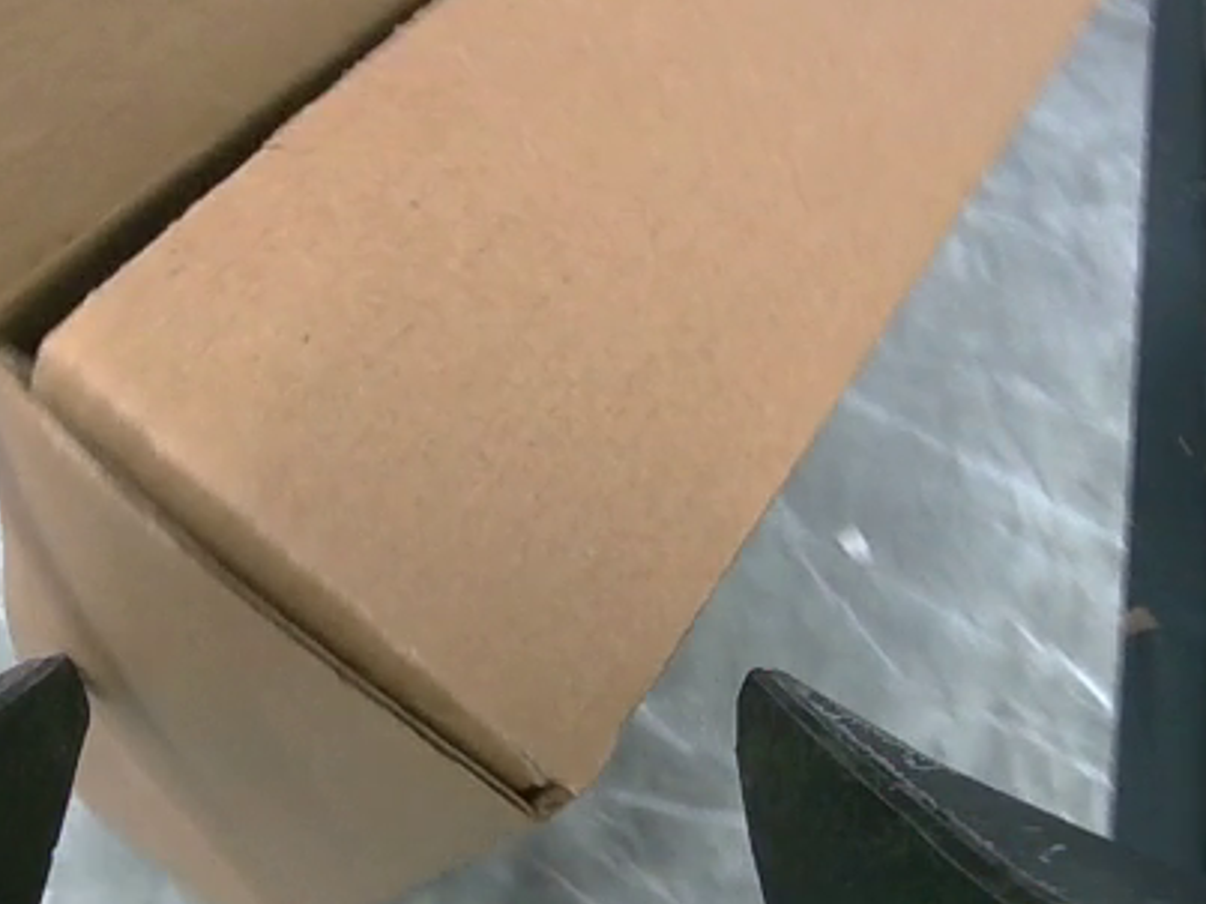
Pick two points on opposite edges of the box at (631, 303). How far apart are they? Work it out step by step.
True size ≈ 6.1 cm
Edge pixels: (410, 23), (778, 488)
Size in the image = √((778 - 410)² + (488 - 23)²) = 593 px
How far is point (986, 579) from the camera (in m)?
0.328
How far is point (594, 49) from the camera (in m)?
0.128
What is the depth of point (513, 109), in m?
0.122
